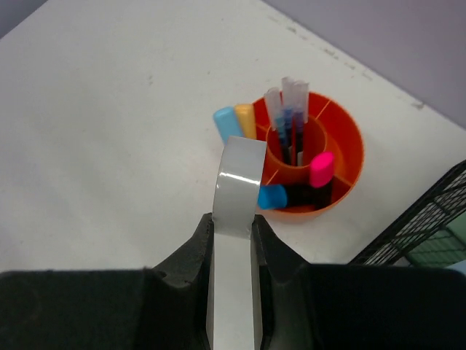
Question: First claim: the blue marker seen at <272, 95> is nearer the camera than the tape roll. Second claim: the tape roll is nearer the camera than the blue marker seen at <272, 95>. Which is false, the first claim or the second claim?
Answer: The first claim.

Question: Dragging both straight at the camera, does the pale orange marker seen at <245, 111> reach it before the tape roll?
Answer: No.

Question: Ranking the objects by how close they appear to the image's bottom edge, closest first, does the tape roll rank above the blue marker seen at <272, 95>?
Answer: Yes.

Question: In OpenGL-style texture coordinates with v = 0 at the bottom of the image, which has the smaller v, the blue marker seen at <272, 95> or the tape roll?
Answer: The tape roll.

